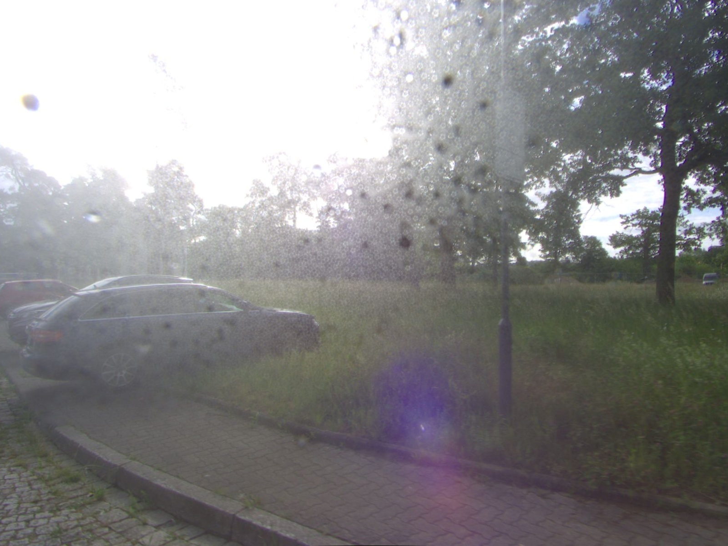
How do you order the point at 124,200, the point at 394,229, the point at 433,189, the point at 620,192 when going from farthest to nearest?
the point at 124,200, the point at 433,189, the point at 394,229, the point at 620,192

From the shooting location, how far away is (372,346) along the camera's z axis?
677 centimetres

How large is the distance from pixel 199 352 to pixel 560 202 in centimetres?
1643

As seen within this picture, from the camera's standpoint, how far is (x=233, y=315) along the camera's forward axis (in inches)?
287

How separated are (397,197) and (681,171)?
50.6 feet

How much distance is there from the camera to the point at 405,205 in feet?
89.2

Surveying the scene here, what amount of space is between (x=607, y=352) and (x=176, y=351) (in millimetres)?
5720

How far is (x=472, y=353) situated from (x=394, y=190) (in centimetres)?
2185

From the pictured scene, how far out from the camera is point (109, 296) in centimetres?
633

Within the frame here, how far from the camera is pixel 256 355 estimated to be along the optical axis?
735cm

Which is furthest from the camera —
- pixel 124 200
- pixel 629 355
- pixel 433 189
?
pixel 124 200

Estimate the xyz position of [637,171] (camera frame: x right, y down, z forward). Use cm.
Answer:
(1060, -377, 1727)

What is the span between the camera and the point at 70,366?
229 inches

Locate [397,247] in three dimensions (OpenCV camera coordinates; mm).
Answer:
(2082, -1521, 27690)

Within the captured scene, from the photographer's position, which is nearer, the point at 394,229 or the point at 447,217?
the point at 394,229

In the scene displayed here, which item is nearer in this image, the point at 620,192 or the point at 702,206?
the point at 620,192

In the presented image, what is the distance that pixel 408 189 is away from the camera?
2715 centimetres

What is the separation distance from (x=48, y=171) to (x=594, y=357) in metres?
66.0

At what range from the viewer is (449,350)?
18.0ft

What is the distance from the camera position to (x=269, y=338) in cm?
766

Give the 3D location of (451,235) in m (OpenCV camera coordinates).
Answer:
(5.83, -2.39, 29.91)

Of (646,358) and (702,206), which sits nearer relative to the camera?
(646,358)

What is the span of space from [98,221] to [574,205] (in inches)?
2192
